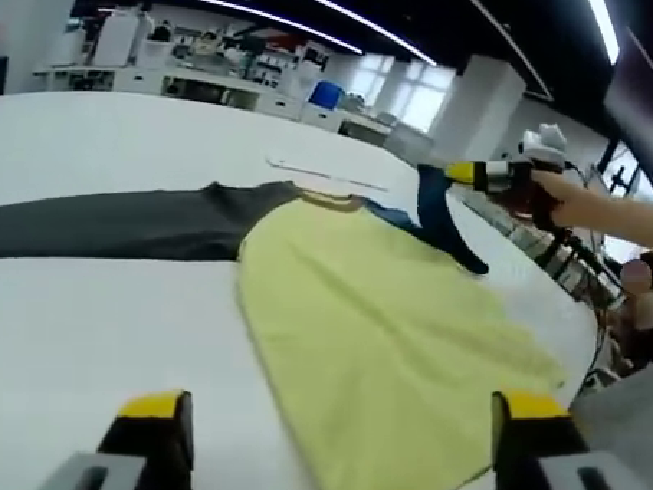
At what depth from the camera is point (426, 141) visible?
109.02 inches

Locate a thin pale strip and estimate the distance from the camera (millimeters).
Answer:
(295, 167), 589 millimeters

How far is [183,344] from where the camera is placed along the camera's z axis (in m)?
0.177

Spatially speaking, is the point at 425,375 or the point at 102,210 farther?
the point at 102,210

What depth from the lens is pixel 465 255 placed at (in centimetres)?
47.3

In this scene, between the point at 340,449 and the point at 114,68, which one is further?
the point at 114,68

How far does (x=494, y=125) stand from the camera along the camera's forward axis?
13.095 feet

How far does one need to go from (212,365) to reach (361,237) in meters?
0.275

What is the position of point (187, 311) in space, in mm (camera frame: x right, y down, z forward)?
(-102, 47, 202)

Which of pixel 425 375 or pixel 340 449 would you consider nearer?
pixel 340 449

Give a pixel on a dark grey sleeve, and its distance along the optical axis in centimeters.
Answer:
(102,226), 23.4 centimeters

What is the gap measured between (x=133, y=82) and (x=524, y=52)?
4.586m

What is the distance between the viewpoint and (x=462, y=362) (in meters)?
0.258

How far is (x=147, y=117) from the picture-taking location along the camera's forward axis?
0.589 meters

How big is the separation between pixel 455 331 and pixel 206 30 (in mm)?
7265

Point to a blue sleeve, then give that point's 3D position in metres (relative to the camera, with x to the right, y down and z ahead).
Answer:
(440, 219), at (0.179, -0.043, 0.454)

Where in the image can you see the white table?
(38, 347)

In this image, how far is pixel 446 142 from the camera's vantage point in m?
4.399

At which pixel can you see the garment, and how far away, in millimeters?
(367, 347), 235 millimeters

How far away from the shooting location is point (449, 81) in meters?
5.001

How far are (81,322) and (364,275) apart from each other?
27.3cm

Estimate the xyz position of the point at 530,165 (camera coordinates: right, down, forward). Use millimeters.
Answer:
(279, -116, 343)
